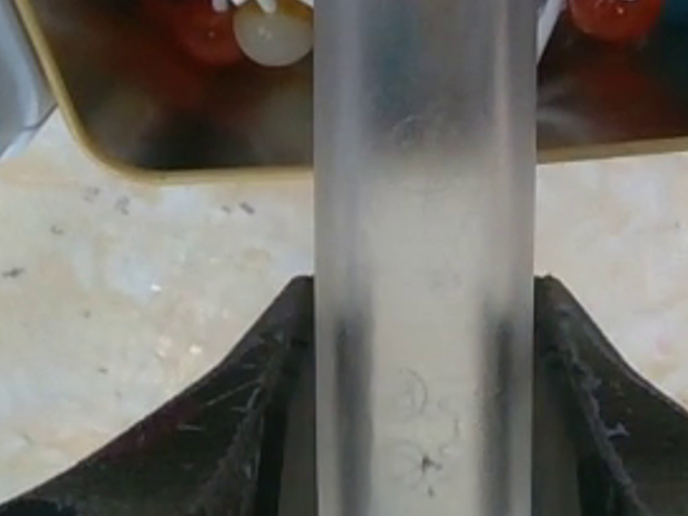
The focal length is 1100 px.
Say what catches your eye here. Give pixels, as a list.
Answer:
- clear plastic scoop (423, 112)

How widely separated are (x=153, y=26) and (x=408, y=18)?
0.083 metres

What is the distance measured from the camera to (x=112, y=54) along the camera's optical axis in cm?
18.1

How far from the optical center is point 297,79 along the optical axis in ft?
0.615

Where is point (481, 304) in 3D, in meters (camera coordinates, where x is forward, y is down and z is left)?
(0.122, 0.005, -0.016)

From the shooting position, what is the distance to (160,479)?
0.084m

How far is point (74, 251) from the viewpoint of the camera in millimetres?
257

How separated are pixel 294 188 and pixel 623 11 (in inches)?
3.54

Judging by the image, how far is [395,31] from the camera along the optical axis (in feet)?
0.396

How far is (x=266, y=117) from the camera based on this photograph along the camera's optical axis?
0.179 meters

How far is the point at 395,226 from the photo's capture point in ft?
0.401

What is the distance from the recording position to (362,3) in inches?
4.77

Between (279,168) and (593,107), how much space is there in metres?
0.047

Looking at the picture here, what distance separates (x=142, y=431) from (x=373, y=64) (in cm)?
4.9

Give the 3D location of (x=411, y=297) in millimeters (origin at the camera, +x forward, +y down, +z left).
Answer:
(122, 4, -8)
